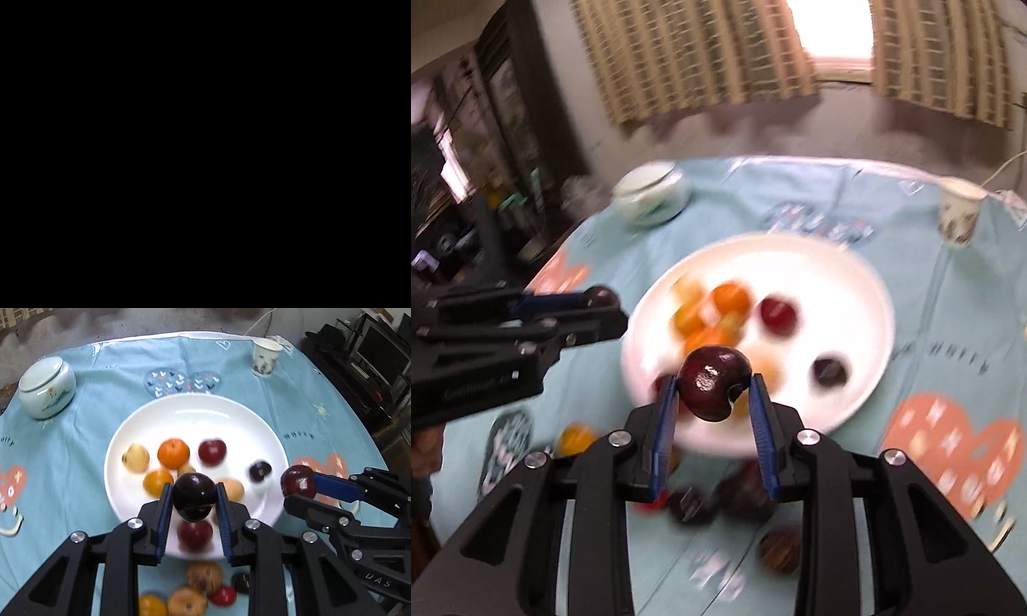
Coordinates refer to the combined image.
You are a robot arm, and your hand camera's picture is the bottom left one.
The dark plum at pixel (194, 496) measures 2.6 cm across.
Measured from the camera, the dark plum at pixel (194, 496) is 10.6 cm away.
The white plate at pixel (161, 410) sits 30.9 cm from the camera.
